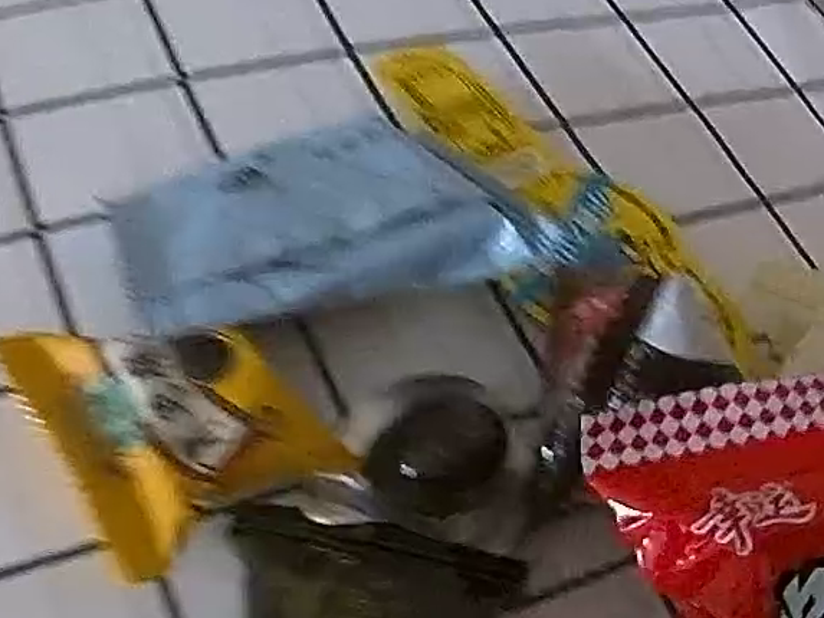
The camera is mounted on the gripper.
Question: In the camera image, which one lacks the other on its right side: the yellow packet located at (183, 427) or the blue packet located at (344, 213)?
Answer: the blue packet

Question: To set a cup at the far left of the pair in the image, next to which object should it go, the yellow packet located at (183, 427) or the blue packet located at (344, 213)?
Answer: the yellow packet

